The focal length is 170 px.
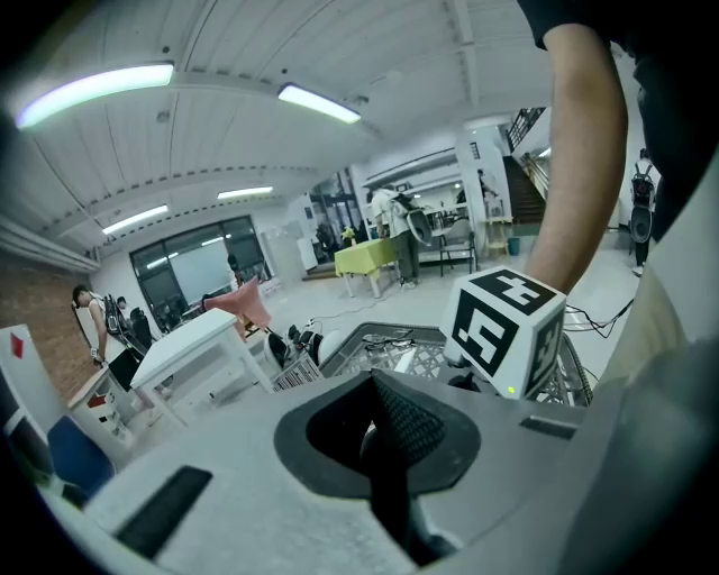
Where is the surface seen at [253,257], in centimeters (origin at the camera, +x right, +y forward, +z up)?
(-329.6, 438.0, 87.6)

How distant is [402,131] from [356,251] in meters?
2.84

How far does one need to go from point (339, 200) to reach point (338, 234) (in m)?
1.06

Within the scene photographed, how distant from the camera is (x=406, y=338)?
0.46 meters

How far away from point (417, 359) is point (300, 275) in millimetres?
5269

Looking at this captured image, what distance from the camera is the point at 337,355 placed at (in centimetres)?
48.0

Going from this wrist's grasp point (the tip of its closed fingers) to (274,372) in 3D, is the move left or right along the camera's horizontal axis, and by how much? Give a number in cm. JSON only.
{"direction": "left", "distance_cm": 89.0}

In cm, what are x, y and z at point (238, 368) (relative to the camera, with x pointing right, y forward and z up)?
(-65.2, 69.9, -41.6)

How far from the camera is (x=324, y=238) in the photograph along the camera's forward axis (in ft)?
17.09

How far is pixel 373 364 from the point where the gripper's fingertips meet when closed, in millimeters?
346

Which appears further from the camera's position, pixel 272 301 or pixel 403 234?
pixel 272 301

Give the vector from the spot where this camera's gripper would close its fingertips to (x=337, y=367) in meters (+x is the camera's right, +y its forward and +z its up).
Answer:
(-0.087, 0.328, -0.168)

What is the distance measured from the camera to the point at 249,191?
2.79 metres

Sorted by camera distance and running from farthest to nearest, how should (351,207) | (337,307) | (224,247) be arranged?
(351,207) > (224,247) > (337,307)

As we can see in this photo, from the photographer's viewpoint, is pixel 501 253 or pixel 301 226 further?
pixel 301 226

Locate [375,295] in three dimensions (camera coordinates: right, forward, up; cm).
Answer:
(13.3, 240.8, -11.8)

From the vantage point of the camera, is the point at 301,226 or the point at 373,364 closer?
the point at 373,364

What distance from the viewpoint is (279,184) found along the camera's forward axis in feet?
11.54

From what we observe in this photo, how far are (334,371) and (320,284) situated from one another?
3762 mm

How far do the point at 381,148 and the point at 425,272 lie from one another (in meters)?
3.06

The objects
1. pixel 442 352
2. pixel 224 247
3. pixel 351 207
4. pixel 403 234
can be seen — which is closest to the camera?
pixel 442 352

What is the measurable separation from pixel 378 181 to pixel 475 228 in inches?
78.01

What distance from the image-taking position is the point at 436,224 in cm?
327.2

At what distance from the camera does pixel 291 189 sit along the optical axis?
13.376ft

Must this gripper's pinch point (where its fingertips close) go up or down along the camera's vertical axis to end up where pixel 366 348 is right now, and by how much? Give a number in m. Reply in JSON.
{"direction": "down", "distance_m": 0.120}

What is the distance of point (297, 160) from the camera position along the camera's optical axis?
2.89 meters

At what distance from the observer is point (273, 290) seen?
469.1 cm
